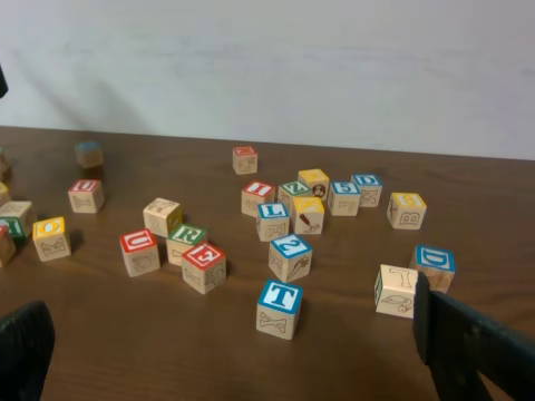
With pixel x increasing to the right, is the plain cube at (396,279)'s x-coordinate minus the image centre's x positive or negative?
positive
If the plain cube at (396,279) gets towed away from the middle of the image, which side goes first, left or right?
right
